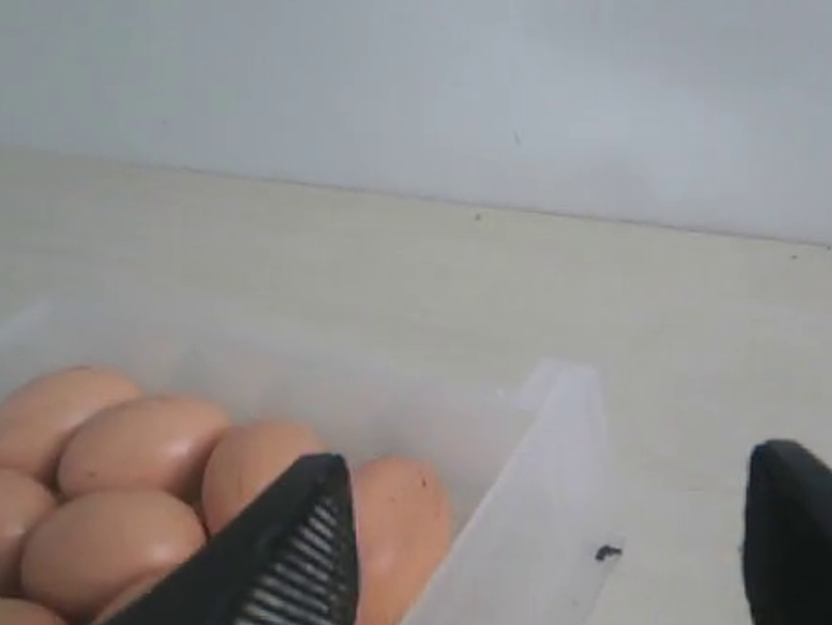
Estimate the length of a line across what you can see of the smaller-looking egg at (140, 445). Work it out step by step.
Actual size ≈ 5.0 cm
Endpoints: (68, 444), (212, 447)
Apparent size = sqrt((212 - 68)^2 + (447 - 444)^2) = 144 px
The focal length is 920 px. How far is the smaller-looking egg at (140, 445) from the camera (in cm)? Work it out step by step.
Depth = focal length * actual size / apparent size = 920 * 5.0 / 144 = 31.9 cm
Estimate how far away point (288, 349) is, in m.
0.33
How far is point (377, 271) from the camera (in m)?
0.47
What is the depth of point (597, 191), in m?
0.47
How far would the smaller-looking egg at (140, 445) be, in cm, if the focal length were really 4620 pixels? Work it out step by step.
Depth = focal length * actual size / apparent size = 4620 * 5.0 / 144 = 160.4 cm
